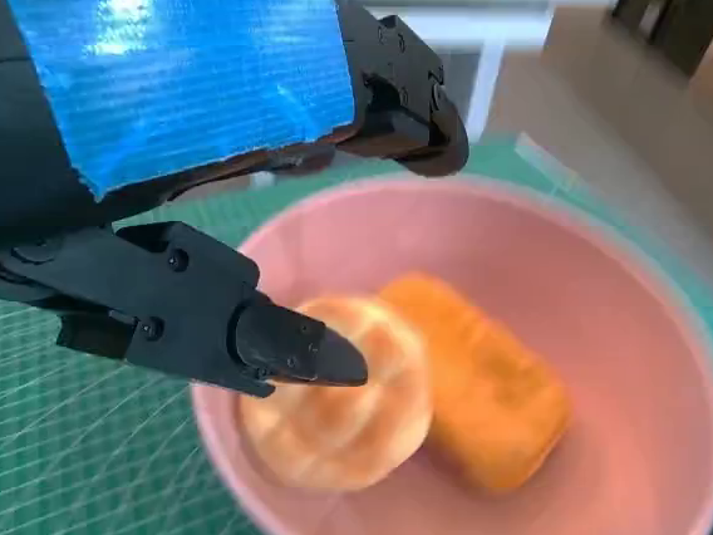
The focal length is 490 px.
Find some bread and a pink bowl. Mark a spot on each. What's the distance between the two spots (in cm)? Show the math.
Bread: pixel (502, 411), depth ≈ 20.0 cm
Pink bowl: pixel (628, 492), depth ≈ 18.6 cm
Gap in the image plane ≈ 5.2 cm
Depth gap = 20.0 − 18.6 = 1.4 cm
Total distance = √(gap in the image plane² + depth gap²) = √(5.2² + 1.4²) = 5.4 cm
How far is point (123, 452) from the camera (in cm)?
24.3
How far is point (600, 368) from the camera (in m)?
0.233
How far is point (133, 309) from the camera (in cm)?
7.8
